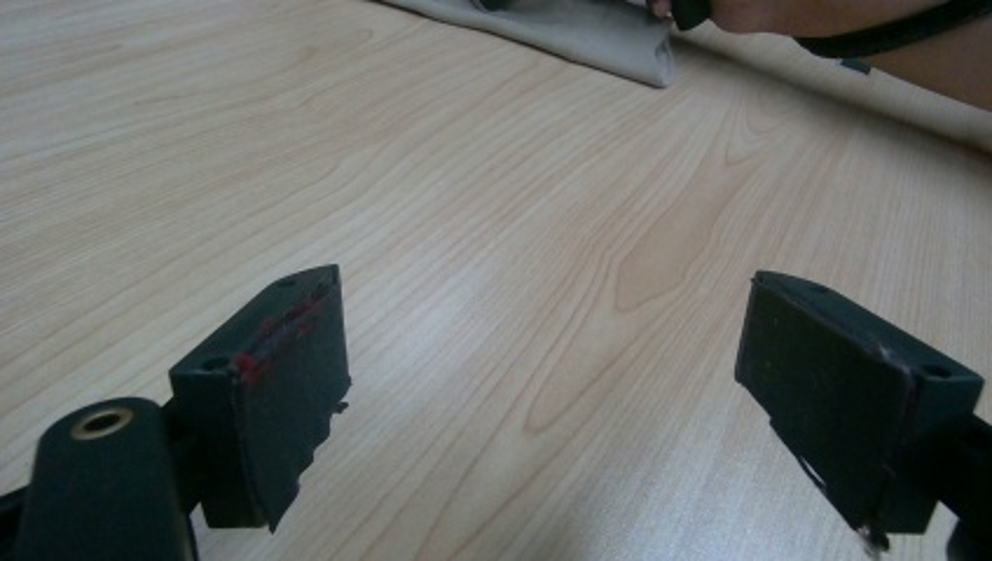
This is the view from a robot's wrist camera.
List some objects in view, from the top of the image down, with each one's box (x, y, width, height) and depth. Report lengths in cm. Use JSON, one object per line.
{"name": "black strap", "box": [795, 0, 197, 58], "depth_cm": 31.1}
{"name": "grey fabric pouch", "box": [381, 0, 293, 86], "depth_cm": 33.0}

